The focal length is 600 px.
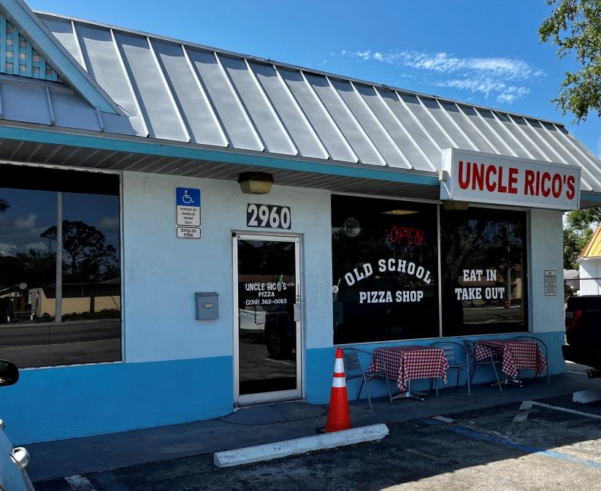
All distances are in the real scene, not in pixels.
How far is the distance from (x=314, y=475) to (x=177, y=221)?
3.49m

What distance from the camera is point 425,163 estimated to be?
27.0 feet

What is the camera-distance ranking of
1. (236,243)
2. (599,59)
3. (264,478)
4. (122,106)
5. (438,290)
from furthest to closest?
(599,59), (438,290), (236,243), (122,106), (264,478)

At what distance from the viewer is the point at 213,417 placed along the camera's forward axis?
294 inches

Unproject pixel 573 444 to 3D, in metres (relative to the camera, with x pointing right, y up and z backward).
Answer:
(2.84, -2.07, -6.16)

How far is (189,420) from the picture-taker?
7.31 meters

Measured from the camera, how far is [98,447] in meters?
6.27

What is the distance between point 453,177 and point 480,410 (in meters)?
3.13

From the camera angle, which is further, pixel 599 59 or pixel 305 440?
pixel 599 59

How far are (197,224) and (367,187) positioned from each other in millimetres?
2445

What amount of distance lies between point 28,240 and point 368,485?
4.35 metres

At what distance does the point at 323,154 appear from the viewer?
7275 millimetres

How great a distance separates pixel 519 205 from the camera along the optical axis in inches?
353

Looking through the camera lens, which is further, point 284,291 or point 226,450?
point 284,291

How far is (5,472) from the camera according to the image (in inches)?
81.4

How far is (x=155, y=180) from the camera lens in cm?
726

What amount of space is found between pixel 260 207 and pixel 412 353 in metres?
2.83

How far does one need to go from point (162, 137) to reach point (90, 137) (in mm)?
694

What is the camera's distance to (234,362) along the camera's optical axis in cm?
773

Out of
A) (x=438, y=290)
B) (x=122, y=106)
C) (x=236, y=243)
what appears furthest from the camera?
(x=438, y=290)

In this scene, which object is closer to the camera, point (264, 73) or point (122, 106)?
point (122, 106)

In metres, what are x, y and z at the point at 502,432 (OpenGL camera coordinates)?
(2.27, -2.10, -6.70)

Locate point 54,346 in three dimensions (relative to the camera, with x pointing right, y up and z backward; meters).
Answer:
(-2.68, -1.10, -6.61)
